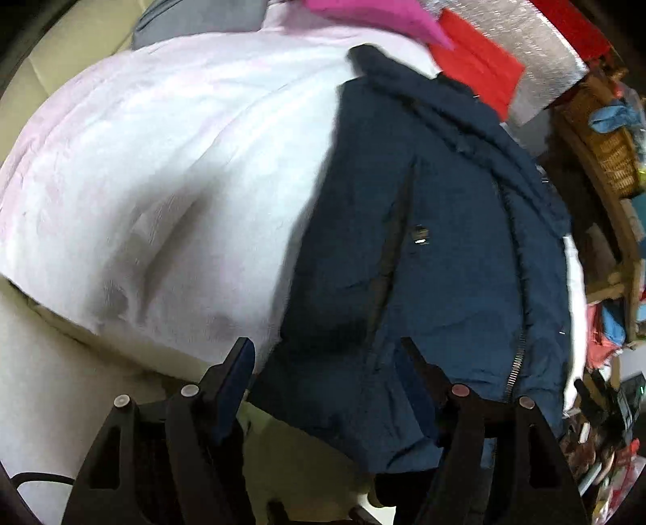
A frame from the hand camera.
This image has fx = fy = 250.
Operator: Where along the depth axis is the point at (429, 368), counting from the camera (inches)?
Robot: 3.4 inches
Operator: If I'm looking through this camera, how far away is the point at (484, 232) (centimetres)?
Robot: 20.8 centimetres
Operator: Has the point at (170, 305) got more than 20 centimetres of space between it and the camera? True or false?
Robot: False
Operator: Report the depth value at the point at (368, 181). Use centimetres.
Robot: 18.1 centimetres
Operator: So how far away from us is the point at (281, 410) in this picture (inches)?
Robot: 5.0 inches
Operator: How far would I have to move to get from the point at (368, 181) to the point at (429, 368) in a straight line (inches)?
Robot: 5.7 inches
